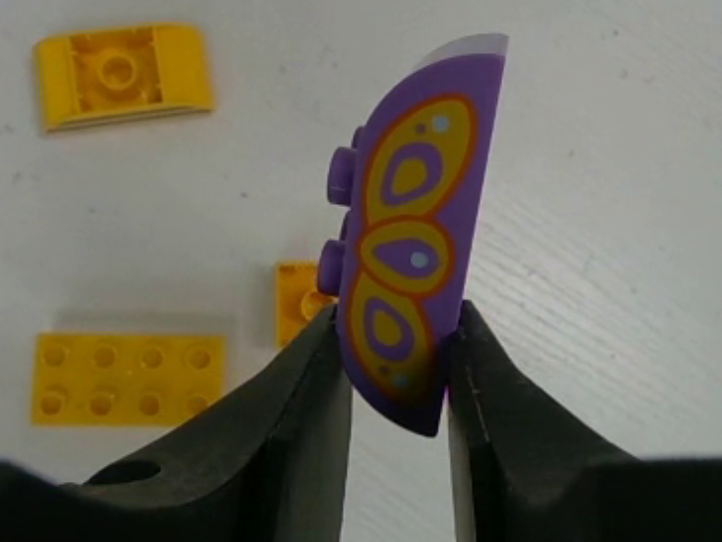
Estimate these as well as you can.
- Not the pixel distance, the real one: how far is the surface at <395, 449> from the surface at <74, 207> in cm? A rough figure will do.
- The distance is about 15 centimeters.
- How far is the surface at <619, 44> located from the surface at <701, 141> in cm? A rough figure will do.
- About 6 centimeters, straight-line.
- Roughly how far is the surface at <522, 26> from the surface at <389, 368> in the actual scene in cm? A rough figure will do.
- Somewhere around 24 centimeters.
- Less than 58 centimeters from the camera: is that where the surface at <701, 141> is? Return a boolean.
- True
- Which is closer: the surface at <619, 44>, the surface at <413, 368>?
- I'd say the surface at <413, 368>.
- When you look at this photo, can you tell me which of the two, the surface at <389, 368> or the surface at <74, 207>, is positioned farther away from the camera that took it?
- The surface at <74, 207> is farther.
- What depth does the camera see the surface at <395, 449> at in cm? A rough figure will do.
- Maybe 31 centimeters.
